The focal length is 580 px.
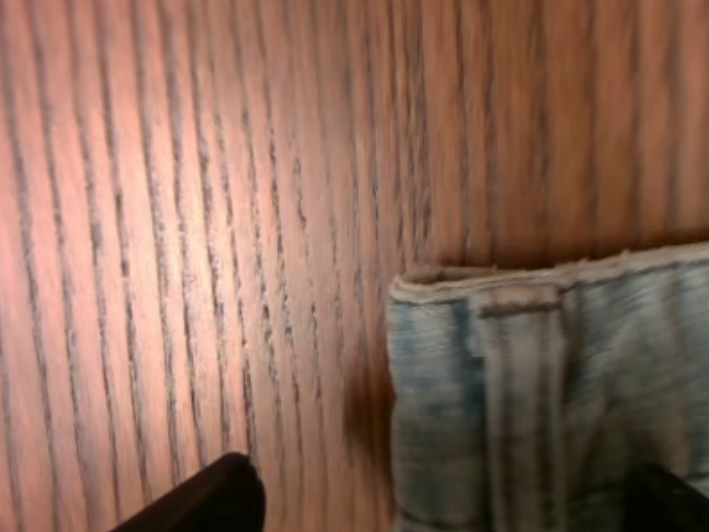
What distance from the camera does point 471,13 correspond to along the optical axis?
3.79 inches

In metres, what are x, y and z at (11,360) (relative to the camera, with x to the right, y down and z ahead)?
(-0.071, 0.020, 0.132)

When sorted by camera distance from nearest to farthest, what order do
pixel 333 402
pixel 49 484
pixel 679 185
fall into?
pixel 679 185 → pixel 333 402 → pixel 49 484

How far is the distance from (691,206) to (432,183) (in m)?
0.045

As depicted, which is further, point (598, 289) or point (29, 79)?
point (29, 79)

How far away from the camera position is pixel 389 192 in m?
0.106

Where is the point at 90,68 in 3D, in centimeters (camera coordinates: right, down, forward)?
(-4.8, -3.6, 11.6)

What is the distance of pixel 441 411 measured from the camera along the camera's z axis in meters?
0.102

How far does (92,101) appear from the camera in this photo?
0.384 feet

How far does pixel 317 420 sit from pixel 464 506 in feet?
0.109

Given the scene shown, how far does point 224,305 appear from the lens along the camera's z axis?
0.118 meters

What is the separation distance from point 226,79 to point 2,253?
0.060 m

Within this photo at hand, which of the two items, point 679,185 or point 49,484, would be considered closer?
point 679,185

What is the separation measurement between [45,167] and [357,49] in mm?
65

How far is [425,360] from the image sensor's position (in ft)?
0.337

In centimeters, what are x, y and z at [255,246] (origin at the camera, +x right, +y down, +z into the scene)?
(-1.8, -0.4, 11.4)

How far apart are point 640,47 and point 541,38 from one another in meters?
0.016

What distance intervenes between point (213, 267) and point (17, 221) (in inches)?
1.62

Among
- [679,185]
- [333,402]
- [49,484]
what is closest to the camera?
[679,185]

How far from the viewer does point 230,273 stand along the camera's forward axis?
0.116 metres

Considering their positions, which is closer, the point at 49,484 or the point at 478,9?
the point at 478,9

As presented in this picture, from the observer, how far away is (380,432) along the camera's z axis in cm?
11.4

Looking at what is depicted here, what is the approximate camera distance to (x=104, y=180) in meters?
0.119
